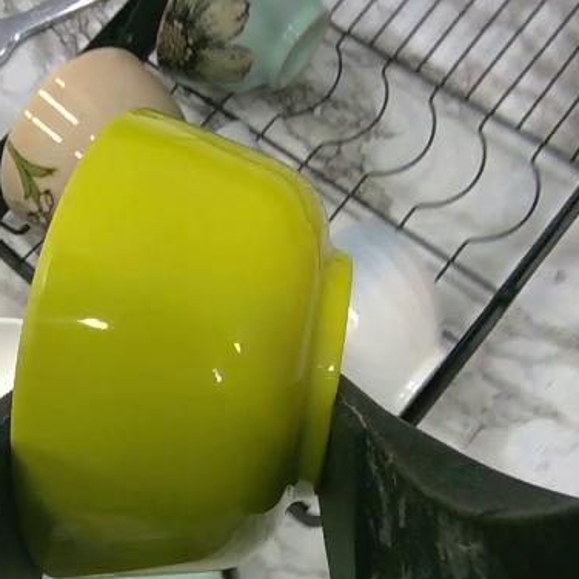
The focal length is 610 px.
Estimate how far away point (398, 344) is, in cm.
25.8
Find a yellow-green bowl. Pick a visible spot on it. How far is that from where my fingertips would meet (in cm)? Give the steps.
Where the fingertips would meet: at (193, 377), depth: about 14.9 cm
Yellow-green bowl: at (184, 358), depth: about 9.8 cm
Ahead = object depth - fingertip depth = 9.8 - 14.9 = -5.1 cm
Right of the fingertips: about 0.0 cm
Down from the fingertips: about -1.0 cm
Total distance = sqrt(ahead^2 + right^2 + down^2) = sqrt((-5.1)^2 + 0.0^2 + (-1.0)^2) = 5.2 cm
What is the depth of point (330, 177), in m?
0.396
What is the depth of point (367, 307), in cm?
25.3
